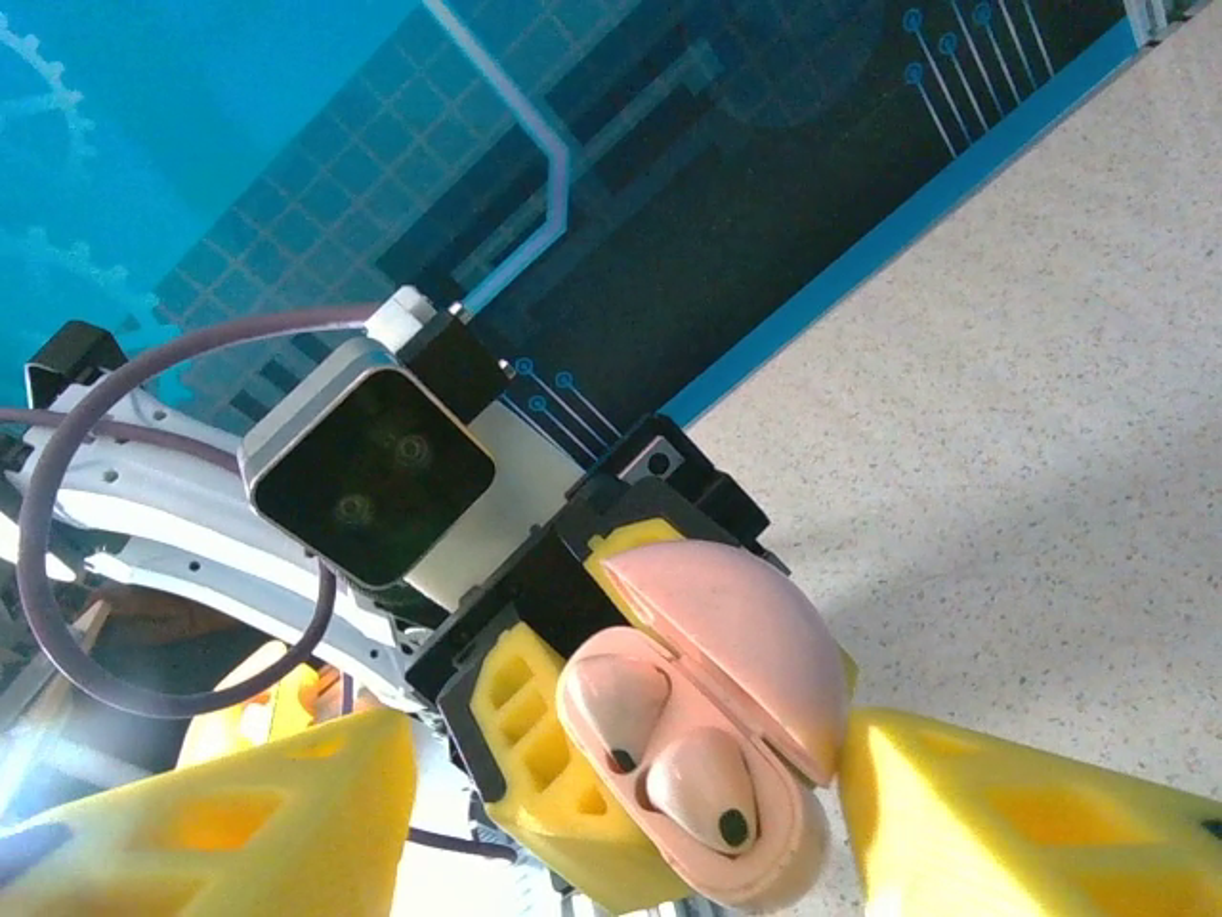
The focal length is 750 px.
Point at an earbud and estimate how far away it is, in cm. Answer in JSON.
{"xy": [697, 784], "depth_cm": 9.9}
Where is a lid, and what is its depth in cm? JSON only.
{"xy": [718, 602], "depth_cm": 10.2}
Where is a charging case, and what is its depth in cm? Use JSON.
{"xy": [745, 648], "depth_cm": 9.7}
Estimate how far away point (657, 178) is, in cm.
67.7
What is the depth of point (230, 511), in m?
0.34
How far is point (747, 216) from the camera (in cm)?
71.4
